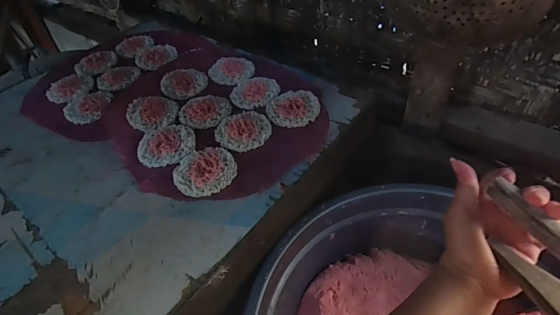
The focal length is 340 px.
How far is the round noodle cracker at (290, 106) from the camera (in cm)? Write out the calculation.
Edge pixels: (265, 108), (321, 108)
True span ≈ 8.4 cm
Apparent span = 321 - 265 = 56 px
Depth = focal length * true span / apparent span = 340 * 8.4 / 56 = 51.0 cm
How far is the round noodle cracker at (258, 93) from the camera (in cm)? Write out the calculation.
Edge pixels: (230, 100), (279, 84)
True span ≈ 8.3 cm
Apparent span = sqrt((279 - 230)^2 + (100 - 84)^2) = 52 px
Depth = focal length * true span / apparent span = 340 * 8.3 / 52 = 54.3 cm
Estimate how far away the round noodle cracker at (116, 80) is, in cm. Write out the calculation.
Edge pixels: (96, 85), (140, 71)
True span ≈ 8.5 cm
Apparent span = sqrt((140 - 96)^2 + (85 - 71)^2) = 46 px
Depth = focal length * true span / apparent span = 340 * 8.5 / 46 = 62.8 cm
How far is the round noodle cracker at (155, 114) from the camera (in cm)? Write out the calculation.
Edge pixels: (127, 120), (177, 103)
True span ≈ 8.3 cm
Apparent span = sqrt((177 - 127)^2 + (120 - 103)^2) = 53 px
Depth = focal length * true span / apparent span = 340 * 8.3 / 53 = 53.2 cm
